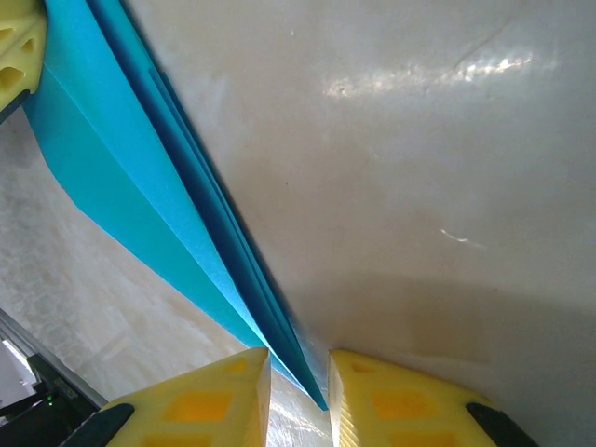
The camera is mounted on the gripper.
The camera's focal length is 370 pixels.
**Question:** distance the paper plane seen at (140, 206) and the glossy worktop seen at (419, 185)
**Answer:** As the crow flies, the paper plane seen at (140, 206) to the glossy worktop seen at (419, 185) is 9.7 centimeters.

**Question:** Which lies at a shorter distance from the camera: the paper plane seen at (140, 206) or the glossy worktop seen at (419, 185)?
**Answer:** Checking the paper plane seen at (140, 206) against the glossy worktop seen at (419, 185), the one with less depth is the glossy worktop.

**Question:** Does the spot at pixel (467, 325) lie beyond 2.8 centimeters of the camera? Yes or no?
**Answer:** Yes

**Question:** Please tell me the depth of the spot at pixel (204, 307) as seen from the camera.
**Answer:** In this image, the depth of the spot at pixel (204, 307) is roughly 12.1 centimeters.

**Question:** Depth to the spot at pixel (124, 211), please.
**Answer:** From the viewpoint of this photo, the spot at pixel (124, 211) is 13.3 centimeters away.

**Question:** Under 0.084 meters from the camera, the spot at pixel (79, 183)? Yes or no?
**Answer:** No

